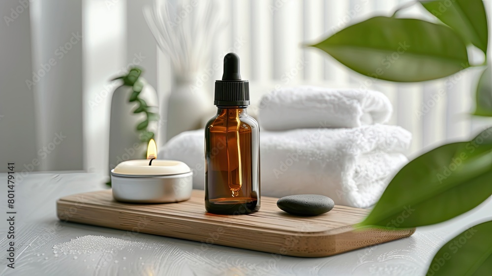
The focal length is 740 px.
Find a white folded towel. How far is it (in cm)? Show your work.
Location: (314, 161)
Opposite edges: (159, 155), (405, 161)
Size in pixels = sqrt((405 - 159)**2 + (161 - 155)**2) = 246 px
Real size ~ 18.6 cm
Distance = focal length * real size / size in pixels = 740 * 18.6 / 246 = 56.0 cm
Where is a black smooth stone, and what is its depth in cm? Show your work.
Location: (305, 204)
Opposite edges: (277, 204), (334, 204)
Size in pixels = 334 - 277 = 57 px
Real size ~ 3.6 cm
Distance = focal length * real size / size in pixels = 740 * 3.6 / 57 = 46.7 cm
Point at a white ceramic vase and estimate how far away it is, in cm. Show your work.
Location: (128, 124)
Opposite edges: (108, 173), (140, 77)
Size in pixels = sqrt((140 - 108)**2 + (173 - 77)**2) = 101 px
Real size ~ 8.2 cm
Distance = focal length * real size / size in pixels = 740 * 8.2 / 101 = 60.1 cm
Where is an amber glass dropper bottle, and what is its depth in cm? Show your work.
Location: (231, 147)
Opposite edges: (231, 52), (231, 214)
Size in pixels = 214 - 52 = 162 px
Real size ~ 10.2 cm
Distance = focal length * real size / size in pixels = 740 * 10.2 / 162 = 46.6 cm
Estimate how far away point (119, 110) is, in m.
0.60
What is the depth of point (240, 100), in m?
0.46
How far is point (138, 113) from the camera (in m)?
0.60
